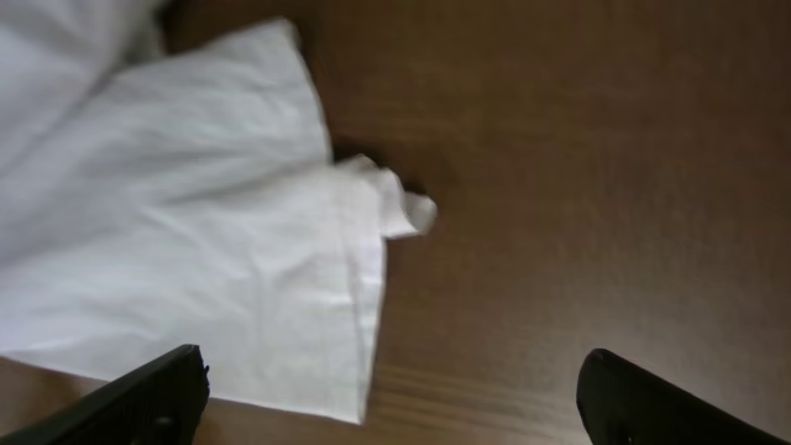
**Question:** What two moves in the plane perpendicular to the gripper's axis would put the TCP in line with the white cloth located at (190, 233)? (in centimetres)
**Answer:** left 13.0 cm, then down 4.2 cm

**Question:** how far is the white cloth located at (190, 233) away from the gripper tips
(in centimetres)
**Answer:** around 20.8 cm

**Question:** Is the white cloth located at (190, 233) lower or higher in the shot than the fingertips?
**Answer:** higher

